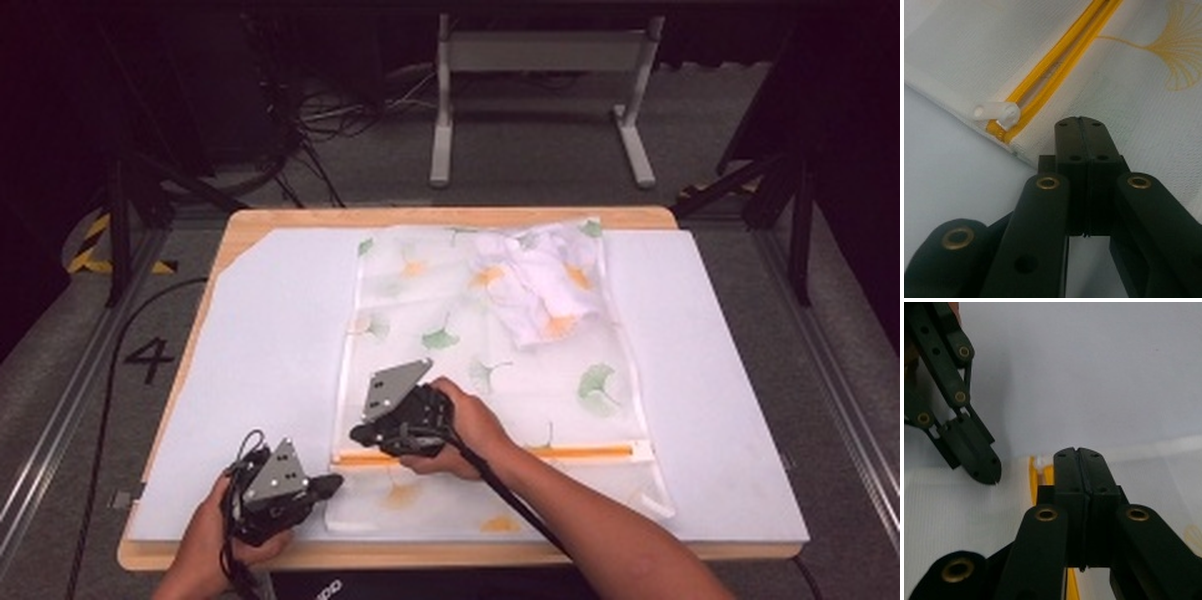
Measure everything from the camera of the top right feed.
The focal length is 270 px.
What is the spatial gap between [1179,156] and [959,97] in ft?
0.315

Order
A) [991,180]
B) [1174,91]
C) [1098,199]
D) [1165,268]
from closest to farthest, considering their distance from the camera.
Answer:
[1165,268] < [1098,199] < [991,180] < [1174,91]

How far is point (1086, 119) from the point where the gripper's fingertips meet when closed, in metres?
0.023

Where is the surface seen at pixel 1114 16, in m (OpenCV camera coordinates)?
(0.032, -0.069, 0.139)

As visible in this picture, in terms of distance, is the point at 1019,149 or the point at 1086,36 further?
the point at 1086,36

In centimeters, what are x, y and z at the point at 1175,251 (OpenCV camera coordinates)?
(2.1, 1.8, 4.6)

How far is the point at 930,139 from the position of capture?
0.117 meters

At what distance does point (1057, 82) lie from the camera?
11.4 cm

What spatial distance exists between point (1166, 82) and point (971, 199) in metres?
0.099

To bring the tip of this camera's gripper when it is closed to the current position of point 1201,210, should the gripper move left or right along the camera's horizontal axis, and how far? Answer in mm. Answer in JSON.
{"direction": "right", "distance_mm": 37}

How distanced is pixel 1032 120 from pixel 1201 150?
0.066 m

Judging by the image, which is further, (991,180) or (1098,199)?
(991,180)

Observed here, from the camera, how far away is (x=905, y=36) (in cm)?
14.1

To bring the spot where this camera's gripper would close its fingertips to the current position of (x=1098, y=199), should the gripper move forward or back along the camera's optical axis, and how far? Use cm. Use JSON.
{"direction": "back", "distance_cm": 3.8}

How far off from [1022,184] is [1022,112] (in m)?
0.029

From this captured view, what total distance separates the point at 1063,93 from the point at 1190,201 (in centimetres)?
6.3

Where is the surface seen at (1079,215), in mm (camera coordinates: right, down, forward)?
(8, 19, 76)

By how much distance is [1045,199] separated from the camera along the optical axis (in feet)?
0.199

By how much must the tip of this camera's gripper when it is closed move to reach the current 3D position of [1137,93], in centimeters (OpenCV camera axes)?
(2.2, -3.0, 0.1)

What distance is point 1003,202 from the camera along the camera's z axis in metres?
0.093

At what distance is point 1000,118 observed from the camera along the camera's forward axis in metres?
0.101

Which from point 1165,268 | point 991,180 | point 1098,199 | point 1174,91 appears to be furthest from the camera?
point 1174,91

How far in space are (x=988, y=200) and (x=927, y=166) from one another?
35 mm

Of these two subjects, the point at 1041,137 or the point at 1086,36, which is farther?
the point at 1086,36

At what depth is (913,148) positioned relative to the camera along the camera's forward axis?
116 mm

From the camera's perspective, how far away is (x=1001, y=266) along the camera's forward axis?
45 mm

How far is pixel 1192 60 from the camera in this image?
0.421 feet
